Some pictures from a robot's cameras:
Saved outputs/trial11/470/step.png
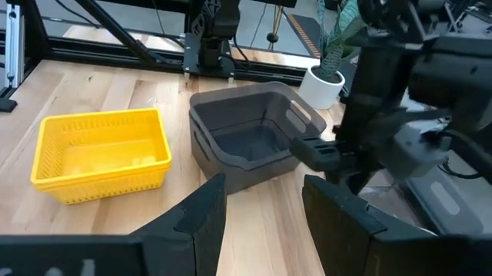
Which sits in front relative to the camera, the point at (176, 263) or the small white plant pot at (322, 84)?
The point at (176, 263).

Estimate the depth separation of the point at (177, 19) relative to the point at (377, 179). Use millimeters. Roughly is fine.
367 mm.

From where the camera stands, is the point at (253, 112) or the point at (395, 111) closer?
The point at (395, 111).

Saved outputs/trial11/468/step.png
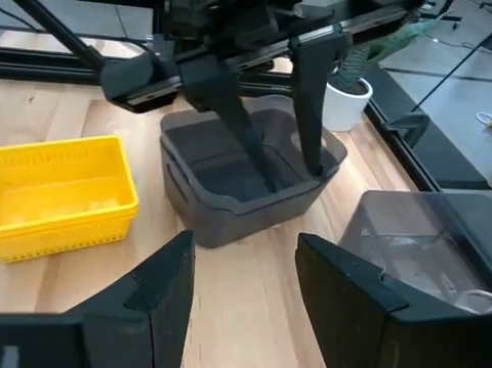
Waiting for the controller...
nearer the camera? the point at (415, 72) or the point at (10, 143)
The point at (10, 143).

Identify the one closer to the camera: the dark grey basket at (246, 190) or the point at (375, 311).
The point at (375, 311).

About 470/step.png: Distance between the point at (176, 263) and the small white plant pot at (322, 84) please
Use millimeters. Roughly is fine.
578 mm.

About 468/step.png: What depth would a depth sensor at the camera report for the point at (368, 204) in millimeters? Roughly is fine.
412 mm.

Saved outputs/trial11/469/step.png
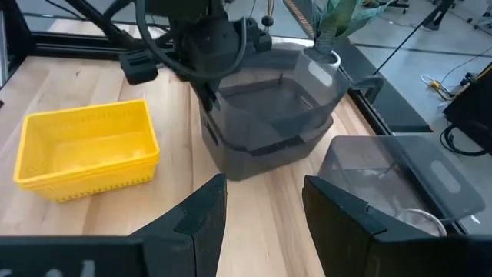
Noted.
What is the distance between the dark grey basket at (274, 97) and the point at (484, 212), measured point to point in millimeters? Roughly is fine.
1744 mm.

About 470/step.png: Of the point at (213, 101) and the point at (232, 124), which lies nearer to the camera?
The point at (213, 101).

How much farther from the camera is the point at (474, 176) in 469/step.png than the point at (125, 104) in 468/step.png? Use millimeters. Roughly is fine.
1441 mm.

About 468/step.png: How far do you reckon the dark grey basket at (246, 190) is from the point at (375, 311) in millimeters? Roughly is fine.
404 mm.

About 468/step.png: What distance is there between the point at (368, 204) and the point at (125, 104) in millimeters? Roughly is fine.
314 mm.

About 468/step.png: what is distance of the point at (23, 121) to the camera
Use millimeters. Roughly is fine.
463 mm.

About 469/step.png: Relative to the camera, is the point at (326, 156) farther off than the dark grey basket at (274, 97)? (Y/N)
N.

